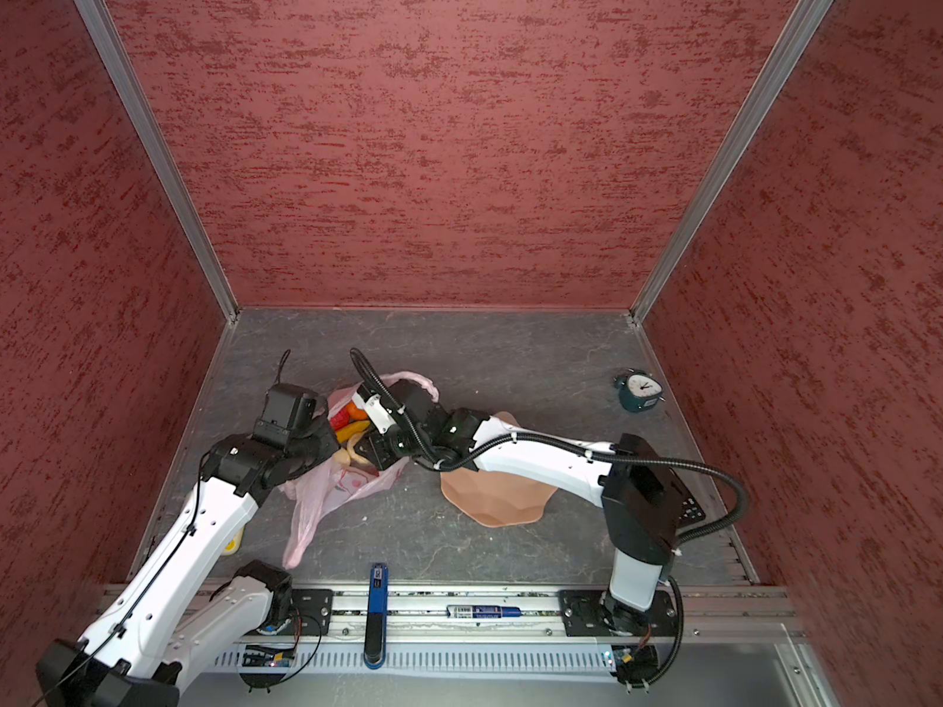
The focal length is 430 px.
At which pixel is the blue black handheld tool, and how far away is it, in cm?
(374, 656), 67.2 cm
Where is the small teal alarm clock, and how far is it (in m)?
(639, 391), 1.019 m
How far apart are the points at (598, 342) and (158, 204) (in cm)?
113.5
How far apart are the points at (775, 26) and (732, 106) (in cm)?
12.9
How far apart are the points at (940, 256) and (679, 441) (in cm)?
58.5
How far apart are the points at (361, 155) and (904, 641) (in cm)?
118.8
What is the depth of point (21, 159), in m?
0.61
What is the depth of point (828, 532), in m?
0.70
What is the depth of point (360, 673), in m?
0.70
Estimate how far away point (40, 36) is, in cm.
64.2
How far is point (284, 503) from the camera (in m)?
0.88
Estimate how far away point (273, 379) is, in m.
1.09
